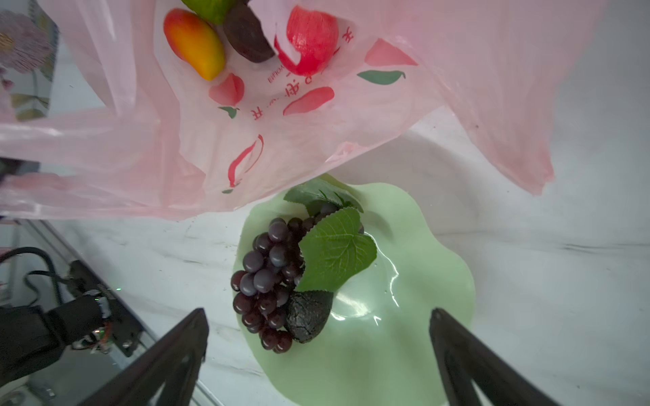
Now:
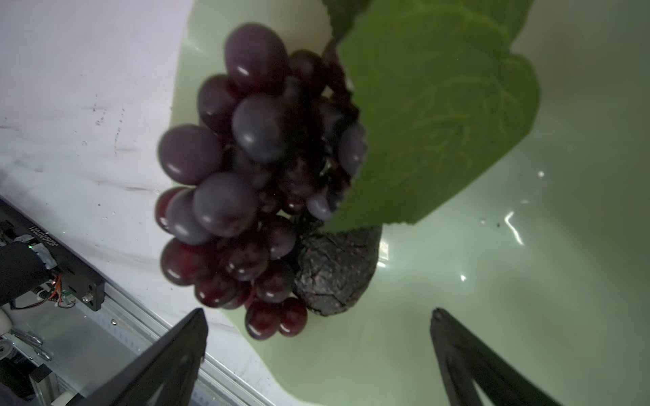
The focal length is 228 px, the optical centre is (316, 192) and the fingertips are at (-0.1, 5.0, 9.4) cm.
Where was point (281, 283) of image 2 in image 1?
[280, 318]
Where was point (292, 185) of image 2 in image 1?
[287, 272]
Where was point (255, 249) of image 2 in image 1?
[270, 300]
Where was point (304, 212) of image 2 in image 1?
[293, 283]
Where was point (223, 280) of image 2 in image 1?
[255, 314]
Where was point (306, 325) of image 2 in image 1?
[291, 347]
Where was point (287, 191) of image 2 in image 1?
[285, 274]
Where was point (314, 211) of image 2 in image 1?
[296, 283]
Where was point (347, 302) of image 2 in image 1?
[311, 332]
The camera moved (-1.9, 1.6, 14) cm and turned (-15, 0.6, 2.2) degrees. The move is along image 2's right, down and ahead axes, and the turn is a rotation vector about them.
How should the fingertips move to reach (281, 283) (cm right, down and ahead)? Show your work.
Same point in image 1: (280, 318)
Lens distortion: small, but non-square pixels can throw off triangulation
Depth ≈ 10.5 cm
Right of the camera ≈ -1.6 cm
Down from the camera ≈ 3.9 cm
From the fingertips = (right, down, depth) - fingertips = (-1.6, 3.9, 10.5) - (-0.1, 5.0, 9.4) = (-1.5, -1.1, 1.1) cm
If I closed now, would that point be between the fingertips? maybe
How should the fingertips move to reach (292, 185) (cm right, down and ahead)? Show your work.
Same point in image 1: (287, 272)
Lens distortion: small, but non-square pixels can throw off triangulation
Depth ≈ 8.7 cm
Right of the camera = (x - centre x) × depth / focal length = (292 - 316) × 8.7 / 228 = -0.9 cm
Down from the camera = (y - centre y) × depth / focal length = (185 - 192) × 8.7 / 228 = -0.3 cm
From the fingertips = (right, down, depth) - fingertips = (-0.9, -0.3, 8.7) - (-0.1, 5.0, 9.4) = (-0.8, -5.3, -0.7) cm
If I closed now, would that point be between the fingertips? no
